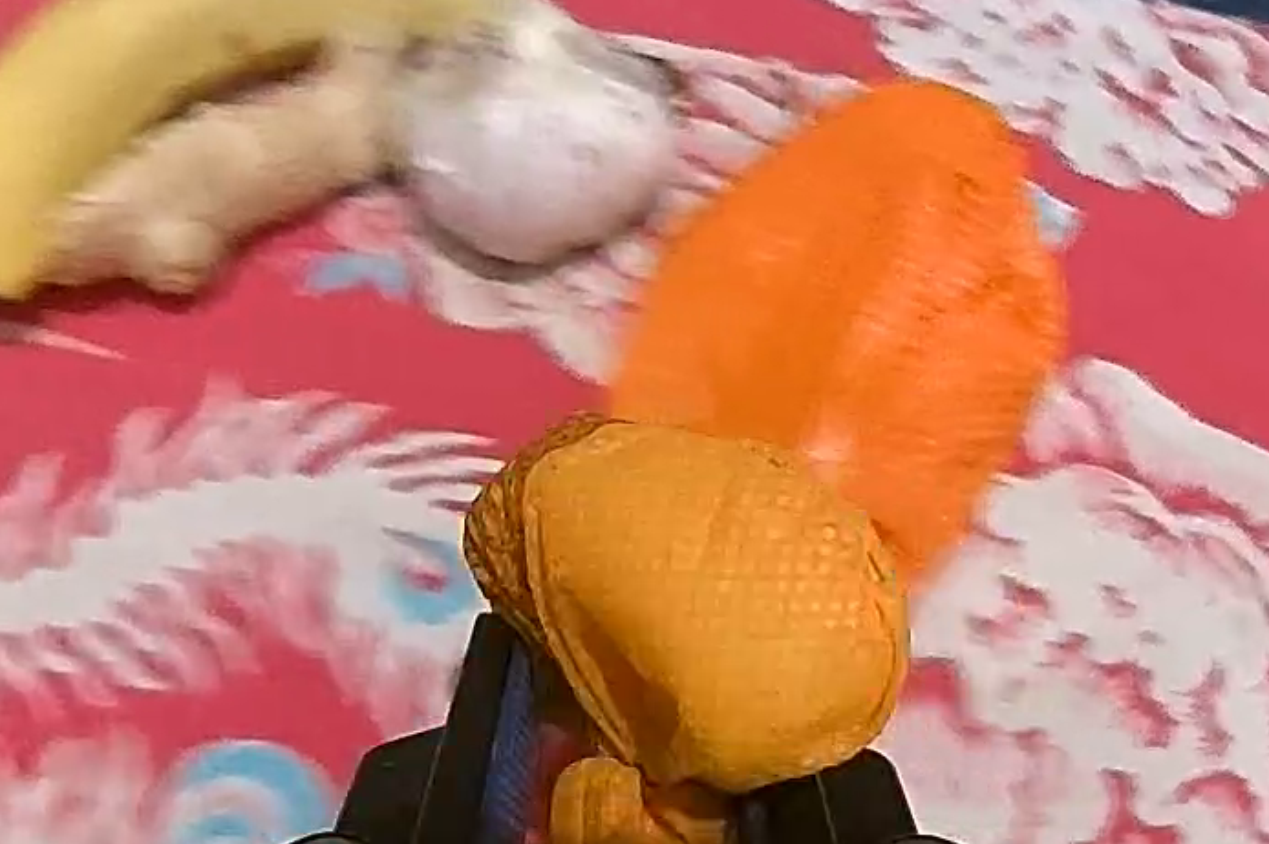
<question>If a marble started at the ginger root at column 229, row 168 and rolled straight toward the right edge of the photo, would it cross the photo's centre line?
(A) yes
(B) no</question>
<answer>(A) yes</answer>
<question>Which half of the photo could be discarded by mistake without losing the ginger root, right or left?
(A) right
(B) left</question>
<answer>(A) right</answer>
